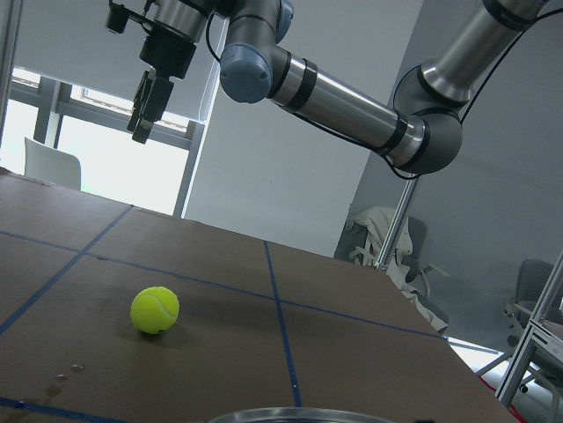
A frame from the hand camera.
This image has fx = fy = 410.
Input: Along the viewing direction, how far away is point (363, 318)?
Output: approx. 907 mm
Input: What depth does the camera see point (444, 121) at?
Output: approx. 707 mm
Input: Estimate how far from the lens point (555, 345) is.
Output: approx. 1127 mm
Input: Estimate, in the real 3D scene, the distance from point (555, 345) to point (298, 175).
Output: approx. 1539 mm
Input: In terms of distance to the camera, which is greater: point (396, 220) or point (298, 175)?
Output: point (298, 175)
Input: Can you tell me which is farther away, point (65, 401) or point (16, 25)?
Output: point (16, 25)
